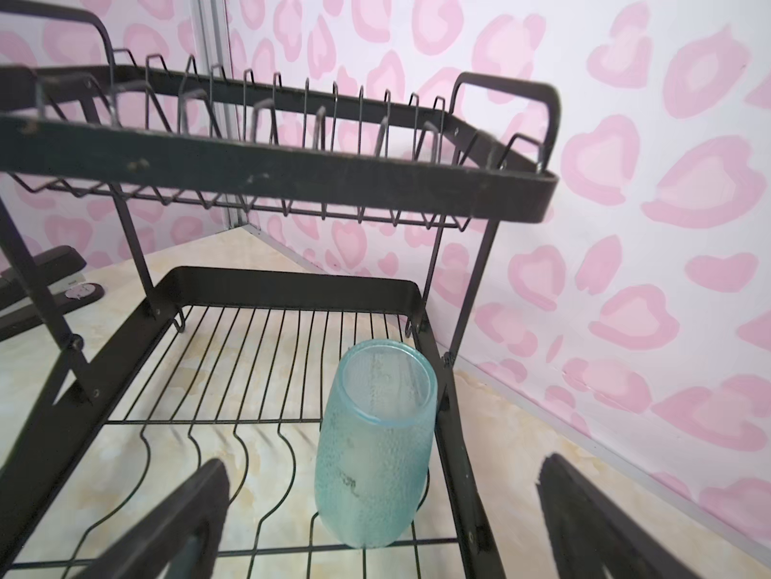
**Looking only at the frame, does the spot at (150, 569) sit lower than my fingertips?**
yes

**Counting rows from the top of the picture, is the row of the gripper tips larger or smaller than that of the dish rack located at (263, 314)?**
larger

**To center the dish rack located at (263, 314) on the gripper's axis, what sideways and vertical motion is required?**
left: 14.0cm, down: 11.5cm

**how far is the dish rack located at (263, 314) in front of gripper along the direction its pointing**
28.1cm

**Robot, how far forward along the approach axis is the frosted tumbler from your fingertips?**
5.7cm

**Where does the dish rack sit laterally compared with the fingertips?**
left: 14.0cm

